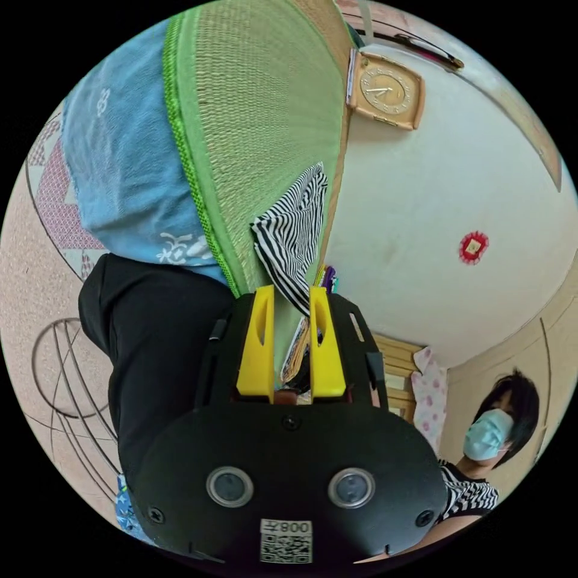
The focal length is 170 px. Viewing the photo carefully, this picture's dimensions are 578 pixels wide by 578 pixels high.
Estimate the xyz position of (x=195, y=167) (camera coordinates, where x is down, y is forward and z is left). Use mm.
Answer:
(-77, 76, 59)

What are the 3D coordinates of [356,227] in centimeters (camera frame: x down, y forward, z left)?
(-43.0, 98.9, -41.2)

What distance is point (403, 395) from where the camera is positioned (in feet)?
4.472

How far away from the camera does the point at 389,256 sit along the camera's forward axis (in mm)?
1047

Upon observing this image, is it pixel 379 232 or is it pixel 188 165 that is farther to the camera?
pixel 379 232

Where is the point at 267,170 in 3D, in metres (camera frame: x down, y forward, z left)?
(-0.137, 0.157, 0.026)

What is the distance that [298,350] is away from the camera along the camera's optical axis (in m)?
0.945

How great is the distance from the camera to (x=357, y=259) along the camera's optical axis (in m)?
1.179

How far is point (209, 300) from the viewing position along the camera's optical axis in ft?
0.486

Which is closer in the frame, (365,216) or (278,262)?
(278,262)

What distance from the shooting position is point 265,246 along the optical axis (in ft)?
0.589

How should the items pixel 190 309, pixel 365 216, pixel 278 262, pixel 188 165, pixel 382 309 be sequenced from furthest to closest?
1. pixel 382 309
2. pixel 365 216
3. pixel 278 262
4. pixel 190 309
5. pixel 188 165

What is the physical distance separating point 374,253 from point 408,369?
1381mm

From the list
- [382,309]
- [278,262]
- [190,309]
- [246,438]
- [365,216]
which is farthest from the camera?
[382,309]

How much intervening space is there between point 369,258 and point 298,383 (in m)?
1.017

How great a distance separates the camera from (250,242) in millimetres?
166

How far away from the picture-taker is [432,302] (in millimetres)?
1159

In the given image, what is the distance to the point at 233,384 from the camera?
63 mm

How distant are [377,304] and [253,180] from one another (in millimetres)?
1571

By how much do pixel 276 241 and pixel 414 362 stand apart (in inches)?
82.65

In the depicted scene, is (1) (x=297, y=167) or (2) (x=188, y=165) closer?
(2) (x=188, y=165)

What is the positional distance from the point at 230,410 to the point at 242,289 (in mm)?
135

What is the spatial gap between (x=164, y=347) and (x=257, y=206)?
0.157m
